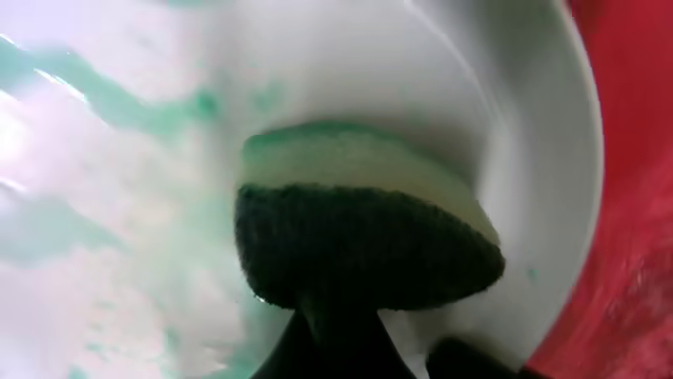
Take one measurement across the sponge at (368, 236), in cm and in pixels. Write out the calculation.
Real span ≈ 4.3 cm
Endpoints: (368, 305), (370, 127)
Span in pixels = sqrt((370 - 368)^2 + (305 - 127)^2) = 178 px
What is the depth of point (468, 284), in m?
0.080
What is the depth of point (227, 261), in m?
0.093
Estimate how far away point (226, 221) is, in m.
0.087
